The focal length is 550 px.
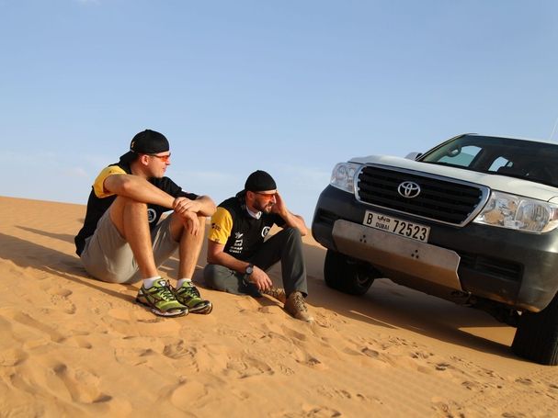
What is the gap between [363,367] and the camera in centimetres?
361

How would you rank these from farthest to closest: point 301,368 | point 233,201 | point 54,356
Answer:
point 233,201, point 301,368, point 54,356

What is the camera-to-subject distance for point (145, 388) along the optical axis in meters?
2.57

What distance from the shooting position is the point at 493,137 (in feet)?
19.9

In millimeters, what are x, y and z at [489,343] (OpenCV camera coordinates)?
(2015, 1285, 5321)

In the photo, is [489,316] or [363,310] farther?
[489,316]

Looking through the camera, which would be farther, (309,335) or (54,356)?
(309,335)

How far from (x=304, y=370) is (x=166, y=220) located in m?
1.71

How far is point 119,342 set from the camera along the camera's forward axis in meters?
3.07

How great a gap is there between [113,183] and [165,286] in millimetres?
800

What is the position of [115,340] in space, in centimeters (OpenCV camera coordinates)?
(-92, 74, 308)

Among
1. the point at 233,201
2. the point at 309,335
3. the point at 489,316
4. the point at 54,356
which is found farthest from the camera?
the point at 489,316

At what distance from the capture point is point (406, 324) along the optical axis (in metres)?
5.31

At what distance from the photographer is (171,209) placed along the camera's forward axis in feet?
13.6

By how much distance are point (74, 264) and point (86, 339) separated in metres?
2.04

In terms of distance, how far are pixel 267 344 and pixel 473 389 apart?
1352 millimetres

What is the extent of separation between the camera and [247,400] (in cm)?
267

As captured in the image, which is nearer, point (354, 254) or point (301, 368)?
point (301, 368)

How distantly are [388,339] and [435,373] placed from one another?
72 cm

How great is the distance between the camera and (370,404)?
297 cm

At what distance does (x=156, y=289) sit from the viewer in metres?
3.77

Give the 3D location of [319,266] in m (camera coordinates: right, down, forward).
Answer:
(0.60, 0.85, 8.15)

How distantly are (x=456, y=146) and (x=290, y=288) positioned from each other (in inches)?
107
